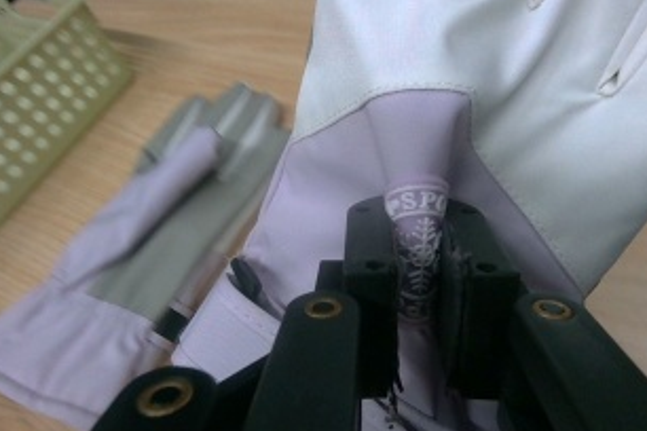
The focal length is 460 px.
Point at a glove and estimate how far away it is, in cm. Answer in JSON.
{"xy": [87, 334], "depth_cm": 25.3}
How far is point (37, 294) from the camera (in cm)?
27.7
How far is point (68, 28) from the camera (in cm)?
36.4
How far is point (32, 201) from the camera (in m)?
0.370
